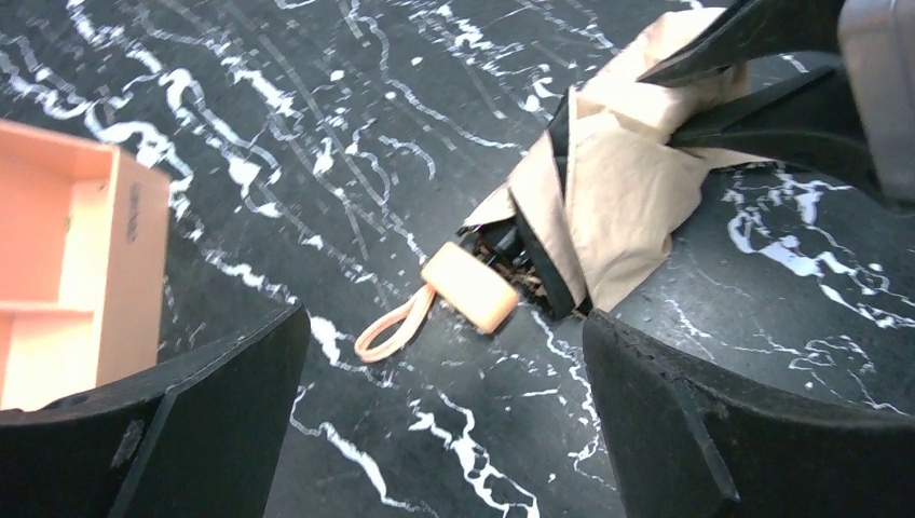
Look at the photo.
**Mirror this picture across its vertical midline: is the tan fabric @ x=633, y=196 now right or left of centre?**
left

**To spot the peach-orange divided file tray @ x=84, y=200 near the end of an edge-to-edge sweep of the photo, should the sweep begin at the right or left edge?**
right

